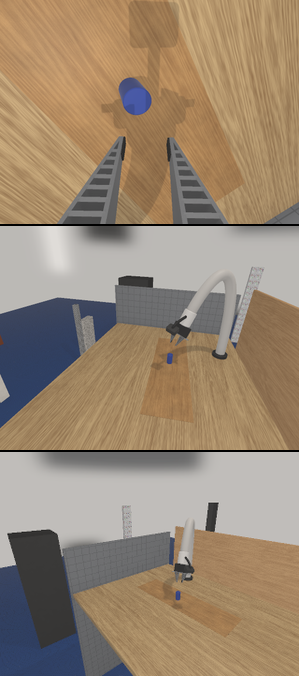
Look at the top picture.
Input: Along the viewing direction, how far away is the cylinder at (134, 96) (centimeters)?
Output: 17.6cm.
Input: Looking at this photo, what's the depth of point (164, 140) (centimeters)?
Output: 27.4cm.
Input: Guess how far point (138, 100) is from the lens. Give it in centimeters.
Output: 17.8cm.
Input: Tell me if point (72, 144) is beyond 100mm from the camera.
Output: Yes.
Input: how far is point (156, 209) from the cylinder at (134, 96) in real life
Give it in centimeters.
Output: 25.7cm.
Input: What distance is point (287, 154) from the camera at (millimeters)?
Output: 368mm.
